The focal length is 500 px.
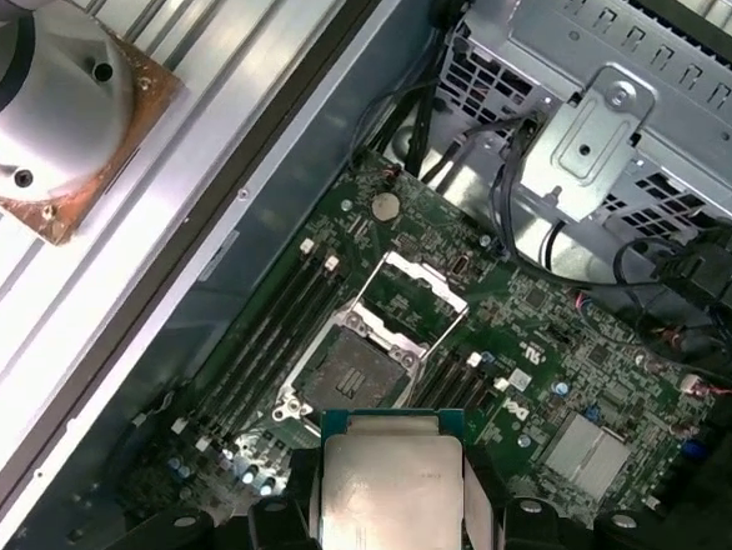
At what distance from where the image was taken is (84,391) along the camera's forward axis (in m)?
0.196

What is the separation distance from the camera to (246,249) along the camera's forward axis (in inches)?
10.82

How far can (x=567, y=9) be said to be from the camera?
0.276 meters

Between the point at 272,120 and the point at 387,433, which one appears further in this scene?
the point at 272,120

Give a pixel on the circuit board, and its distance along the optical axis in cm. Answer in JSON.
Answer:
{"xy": [553, 344], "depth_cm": 34.5}

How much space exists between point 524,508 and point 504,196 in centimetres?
21.1

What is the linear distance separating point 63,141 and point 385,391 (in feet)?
0.895

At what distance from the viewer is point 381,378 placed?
1.116ft

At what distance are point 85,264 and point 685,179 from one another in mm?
404

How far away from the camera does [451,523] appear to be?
0.149m

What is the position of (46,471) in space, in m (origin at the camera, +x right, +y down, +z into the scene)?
(-0.127, 0.078, 0.195)

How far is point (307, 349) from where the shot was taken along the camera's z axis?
34.4 cm

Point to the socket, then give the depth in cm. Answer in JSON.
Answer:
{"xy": [351, 378], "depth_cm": 34.2}

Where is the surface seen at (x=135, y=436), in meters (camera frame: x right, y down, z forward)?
(-0.145, 0.102, 0.309)

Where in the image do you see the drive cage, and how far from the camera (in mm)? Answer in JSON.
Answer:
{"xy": [616, 106], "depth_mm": 272}

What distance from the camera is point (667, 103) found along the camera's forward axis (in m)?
0.272

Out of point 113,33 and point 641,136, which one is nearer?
point 641,136

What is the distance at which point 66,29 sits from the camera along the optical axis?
0.321 meters

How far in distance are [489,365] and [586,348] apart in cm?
7.6
